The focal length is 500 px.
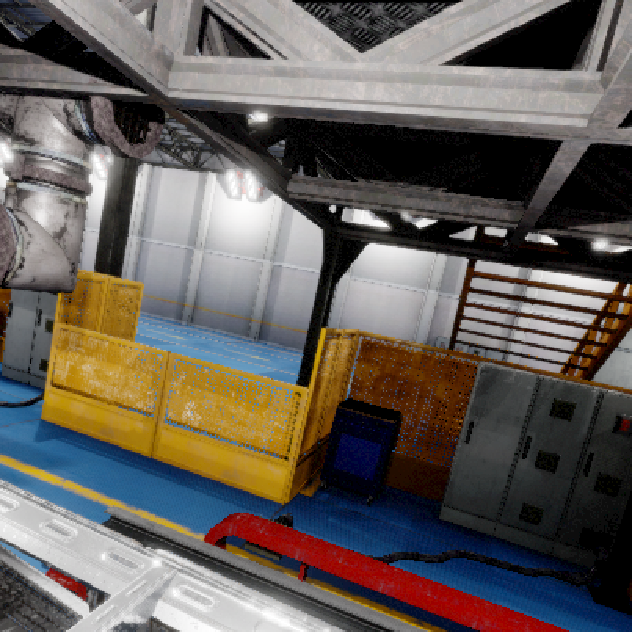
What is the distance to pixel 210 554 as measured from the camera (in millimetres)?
3822

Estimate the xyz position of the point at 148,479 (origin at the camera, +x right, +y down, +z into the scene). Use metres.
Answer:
(-2.08, 2.03, 5.86)

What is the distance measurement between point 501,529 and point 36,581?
6430 mm

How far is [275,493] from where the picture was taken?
6.12 m

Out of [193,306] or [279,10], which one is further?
[193,306]

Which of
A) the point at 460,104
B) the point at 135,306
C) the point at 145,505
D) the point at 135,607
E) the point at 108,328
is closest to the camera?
the point at 135,607

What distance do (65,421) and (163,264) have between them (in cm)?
2129

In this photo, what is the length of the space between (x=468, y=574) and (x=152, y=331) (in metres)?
17.6

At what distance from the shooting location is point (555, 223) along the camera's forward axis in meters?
4.09

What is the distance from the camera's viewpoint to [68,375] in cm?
703

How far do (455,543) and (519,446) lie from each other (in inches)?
59.5

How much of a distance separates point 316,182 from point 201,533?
11.8 ft

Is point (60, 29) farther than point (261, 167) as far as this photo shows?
No

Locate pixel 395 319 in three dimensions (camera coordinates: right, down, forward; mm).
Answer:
(3641, 271, 23951)

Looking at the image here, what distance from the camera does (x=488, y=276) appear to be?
7.28m

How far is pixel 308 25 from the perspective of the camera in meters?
2.48

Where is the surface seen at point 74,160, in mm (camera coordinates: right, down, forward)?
(-1536, -970, 3177)

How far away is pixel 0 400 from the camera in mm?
7514

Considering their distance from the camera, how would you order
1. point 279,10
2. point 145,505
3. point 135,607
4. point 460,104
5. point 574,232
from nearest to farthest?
point 135,607
point 460,104
point 279,10
point 574,232
point 145,505

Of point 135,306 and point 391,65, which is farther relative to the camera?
point 135,306

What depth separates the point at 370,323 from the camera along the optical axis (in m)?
24.2

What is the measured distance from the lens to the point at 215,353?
59.5 feet

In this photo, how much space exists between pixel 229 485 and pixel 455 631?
3.15 metres
